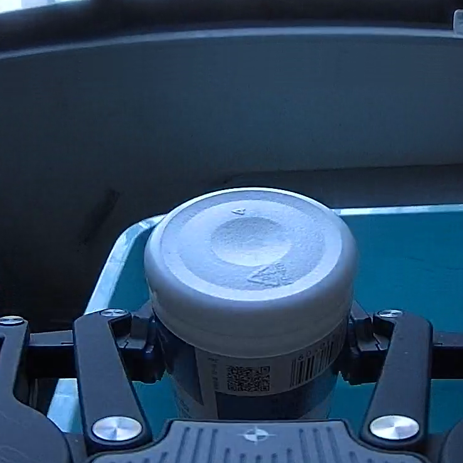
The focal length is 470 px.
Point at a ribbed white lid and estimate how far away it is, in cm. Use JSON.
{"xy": [248, 271], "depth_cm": 9.1}
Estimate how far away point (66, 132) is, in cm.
77.2
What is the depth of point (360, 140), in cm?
80.6
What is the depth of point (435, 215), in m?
0.330
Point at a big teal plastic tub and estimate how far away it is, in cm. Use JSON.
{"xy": [439, 262], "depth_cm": 34.0}
